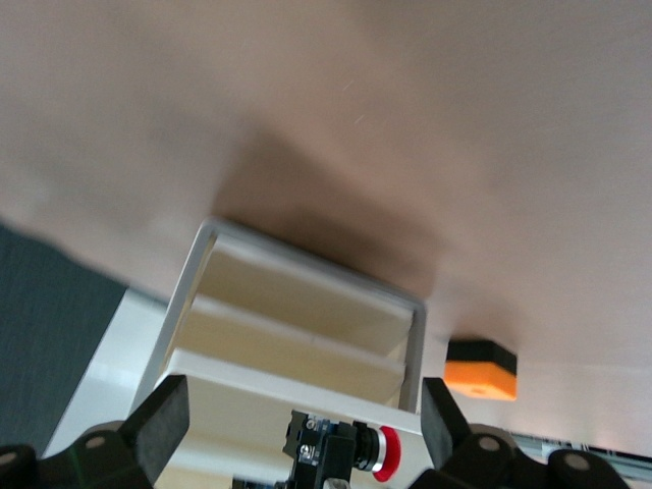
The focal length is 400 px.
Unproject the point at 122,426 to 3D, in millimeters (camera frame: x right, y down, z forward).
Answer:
(-61, 53, 116)

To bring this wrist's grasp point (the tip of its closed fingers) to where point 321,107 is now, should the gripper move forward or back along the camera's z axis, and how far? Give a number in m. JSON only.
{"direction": "forward", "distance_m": 0.083}

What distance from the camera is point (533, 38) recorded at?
17.7 centimetres

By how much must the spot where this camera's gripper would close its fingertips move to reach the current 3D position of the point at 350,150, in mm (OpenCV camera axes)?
(25, -131, 111)

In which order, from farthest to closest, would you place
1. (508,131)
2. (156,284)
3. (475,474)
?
(156,284) → (508,131) → (475,474)

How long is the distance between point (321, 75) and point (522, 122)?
11.6 cm

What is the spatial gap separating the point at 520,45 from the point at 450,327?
426mm

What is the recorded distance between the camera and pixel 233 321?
0.400 metres

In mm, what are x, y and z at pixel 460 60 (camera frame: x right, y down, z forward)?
(66, -94, 196)

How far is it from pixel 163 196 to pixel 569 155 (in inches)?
14.33

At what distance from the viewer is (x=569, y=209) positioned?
0.272 meters

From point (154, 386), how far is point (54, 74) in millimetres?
256

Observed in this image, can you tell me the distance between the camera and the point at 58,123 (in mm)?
340

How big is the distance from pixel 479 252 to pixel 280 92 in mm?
220

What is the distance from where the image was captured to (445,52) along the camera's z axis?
19.4cm

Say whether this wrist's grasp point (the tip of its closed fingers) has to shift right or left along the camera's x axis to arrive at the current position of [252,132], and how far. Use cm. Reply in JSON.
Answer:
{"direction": "left", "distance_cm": 4.6}

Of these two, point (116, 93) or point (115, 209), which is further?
point (115, 209)

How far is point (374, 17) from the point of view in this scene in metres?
0.188

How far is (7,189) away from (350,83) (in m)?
0.509

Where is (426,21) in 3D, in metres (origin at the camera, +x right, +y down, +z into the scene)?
(0.045, -0.106, 0.183)

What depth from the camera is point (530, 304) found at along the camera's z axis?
1.370 ft

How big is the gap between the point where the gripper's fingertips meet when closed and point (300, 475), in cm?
21.7

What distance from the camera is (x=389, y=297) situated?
0.470 m

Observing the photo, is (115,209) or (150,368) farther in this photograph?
(115,209)

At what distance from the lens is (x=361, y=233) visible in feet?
1.242

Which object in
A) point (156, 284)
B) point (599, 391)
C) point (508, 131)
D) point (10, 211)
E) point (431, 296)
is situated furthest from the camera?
point (156, 284)

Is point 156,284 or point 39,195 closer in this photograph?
point 39,195
